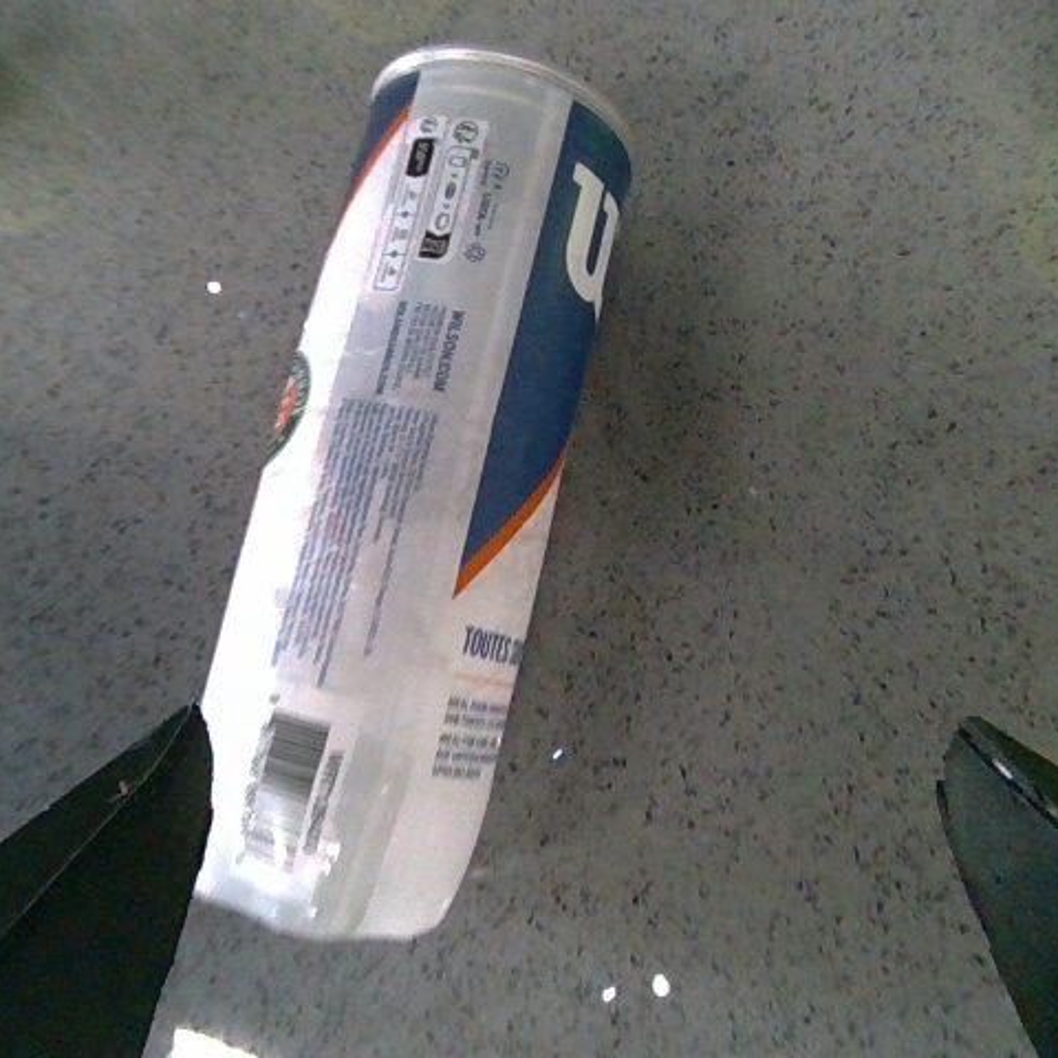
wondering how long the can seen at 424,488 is 20.5 centimetres
